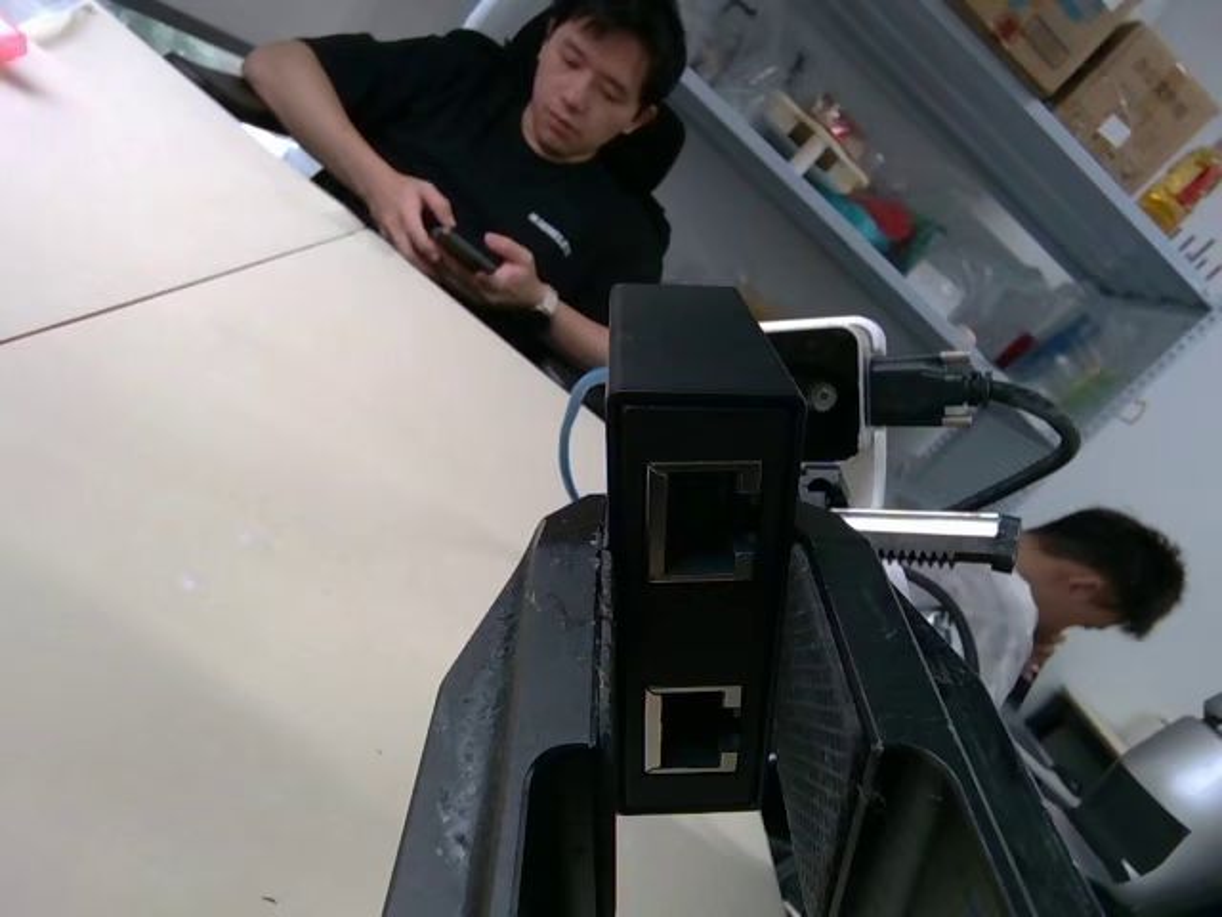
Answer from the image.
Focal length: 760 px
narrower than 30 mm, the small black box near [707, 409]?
Yes
